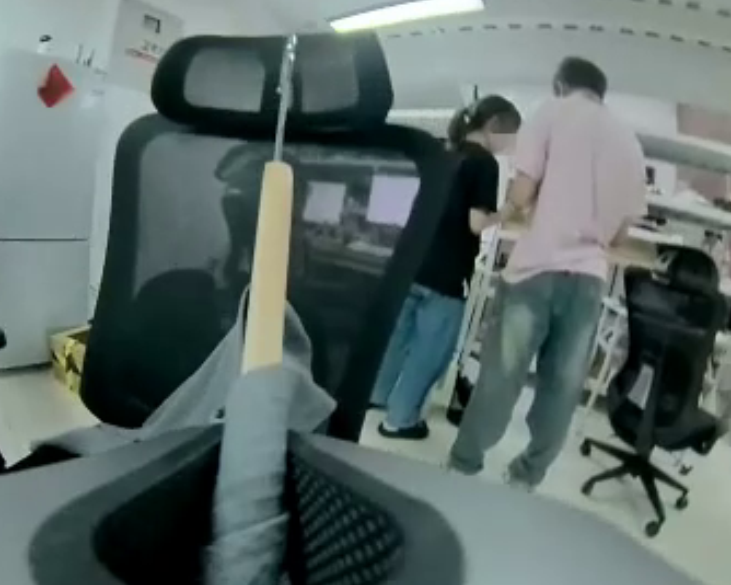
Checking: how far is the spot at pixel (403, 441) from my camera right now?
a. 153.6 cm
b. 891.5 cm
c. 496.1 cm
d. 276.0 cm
a.
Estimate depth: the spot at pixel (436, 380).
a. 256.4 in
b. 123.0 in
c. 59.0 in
c.
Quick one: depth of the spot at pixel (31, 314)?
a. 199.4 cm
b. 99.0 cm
b.
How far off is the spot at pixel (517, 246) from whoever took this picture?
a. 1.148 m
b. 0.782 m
a.
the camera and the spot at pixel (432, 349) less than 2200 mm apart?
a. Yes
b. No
a.
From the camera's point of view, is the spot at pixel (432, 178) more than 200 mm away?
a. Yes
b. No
a.
